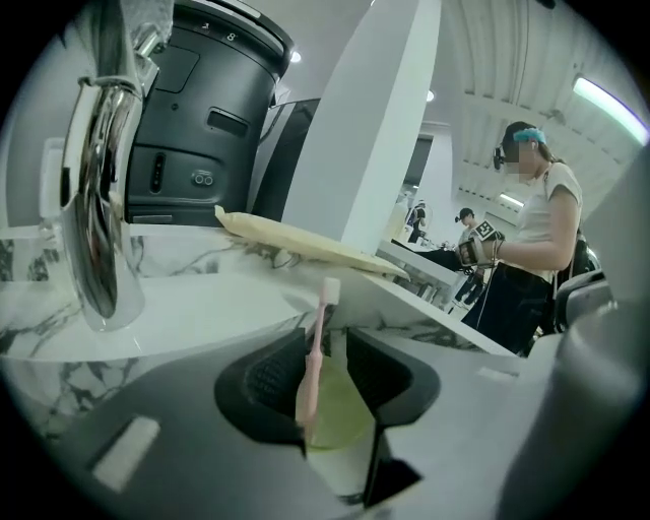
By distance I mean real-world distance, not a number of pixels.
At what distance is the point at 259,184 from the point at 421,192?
4.599 metres

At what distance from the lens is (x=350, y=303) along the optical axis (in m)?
0.154

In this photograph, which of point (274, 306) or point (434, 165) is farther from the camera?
point (434, 165)

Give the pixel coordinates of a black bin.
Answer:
(202, 122)

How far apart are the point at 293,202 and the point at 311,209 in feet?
0.279

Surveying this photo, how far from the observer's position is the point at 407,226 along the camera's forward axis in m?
1.002

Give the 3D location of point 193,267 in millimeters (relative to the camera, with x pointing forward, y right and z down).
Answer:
(115, -122, 8)

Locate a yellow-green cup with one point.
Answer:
(332, 412)

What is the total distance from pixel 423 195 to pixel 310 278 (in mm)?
4859

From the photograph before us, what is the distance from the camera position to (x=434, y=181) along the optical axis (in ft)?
11.382

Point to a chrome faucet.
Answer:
[103, 202]

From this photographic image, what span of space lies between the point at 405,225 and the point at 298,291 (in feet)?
3.462

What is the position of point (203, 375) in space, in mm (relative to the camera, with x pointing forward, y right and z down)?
(74, -85, 81)

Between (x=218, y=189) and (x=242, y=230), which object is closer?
(x=242, y=230)

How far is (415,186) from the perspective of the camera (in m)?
3.900

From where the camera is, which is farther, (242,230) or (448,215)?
(448,215)

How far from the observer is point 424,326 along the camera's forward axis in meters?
0.107

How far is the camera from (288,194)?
16.76 inches

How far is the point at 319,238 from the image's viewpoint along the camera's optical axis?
0.145m

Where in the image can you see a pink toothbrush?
(312,380)

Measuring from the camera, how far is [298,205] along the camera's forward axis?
1.296 ft
